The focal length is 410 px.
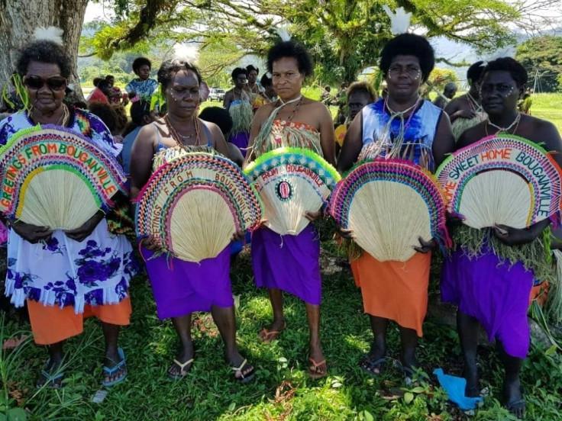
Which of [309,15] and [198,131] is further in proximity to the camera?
[309,15]

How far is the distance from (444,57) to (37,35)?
63.9 ft

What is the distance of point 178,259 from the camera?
8.19 feet

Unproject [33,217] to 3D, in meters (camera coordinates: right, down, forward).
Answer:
(-1.35, 0.04, 2.26)

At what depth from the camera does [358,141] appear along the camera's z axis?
253 centimetres

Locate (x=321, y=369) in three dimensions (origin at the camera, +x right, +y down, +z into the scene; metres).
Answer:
(0.27, 1.06, 2.75)

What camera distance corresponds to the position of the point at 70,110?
241 cm

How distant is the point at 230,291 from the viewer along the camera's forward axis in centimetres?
265

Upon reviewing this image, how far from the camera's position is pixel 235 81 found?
303 inches

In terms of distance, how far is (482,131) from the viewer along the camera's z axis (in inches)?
91.7

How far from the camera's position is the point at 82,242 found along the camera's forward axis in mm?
2418

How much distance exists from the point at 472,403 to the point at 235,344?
4.87 ft

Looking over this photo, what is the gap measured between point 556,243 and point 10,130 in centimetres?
327

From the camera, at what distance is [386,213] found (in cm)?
229

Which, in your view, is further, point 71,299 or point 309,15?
point 309,15

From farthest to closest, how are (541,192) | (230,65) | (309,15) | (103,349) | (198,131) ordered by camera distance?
(230,65) > (309,15) > (103,349) > (198,131) > (541,192)

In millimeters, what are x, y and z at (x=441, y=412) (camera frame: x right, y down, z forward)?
(930, 1169, 2387)

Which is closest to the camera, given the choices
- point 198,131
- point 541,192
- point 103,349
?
point 541,192

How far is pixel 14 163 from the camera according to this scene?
2.13m

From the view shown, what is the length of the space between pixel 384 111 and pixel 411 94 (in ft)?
0.58

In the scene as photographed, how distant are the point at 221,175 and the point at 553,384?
8.00ft

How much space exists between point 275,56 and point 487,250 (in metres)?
1.72

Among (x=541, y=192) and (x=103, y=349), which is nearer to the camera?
(x=541, y=192)
